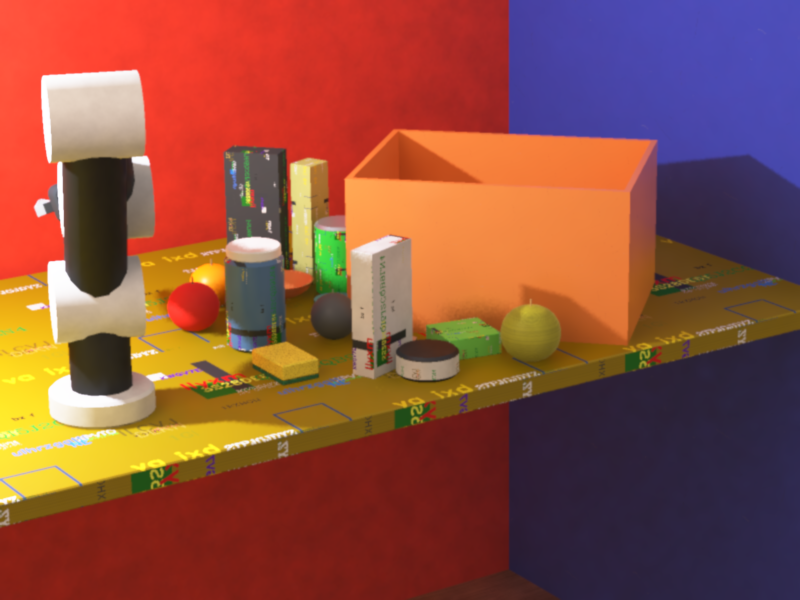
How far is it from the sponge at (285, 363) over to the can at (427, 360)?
About 0.19 metres, straight-line.
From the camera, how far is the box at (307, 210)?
3.45 metres from the camera.
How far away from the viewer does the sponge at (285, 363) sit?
It's 3.06 metres away.
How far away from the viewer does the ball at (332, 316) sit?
Roughly 3.20 metres.
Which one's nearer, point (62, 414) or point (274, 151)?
The nearer one is point (62, 414).
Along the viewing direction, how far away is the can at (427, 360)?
That's 3.05 metres.
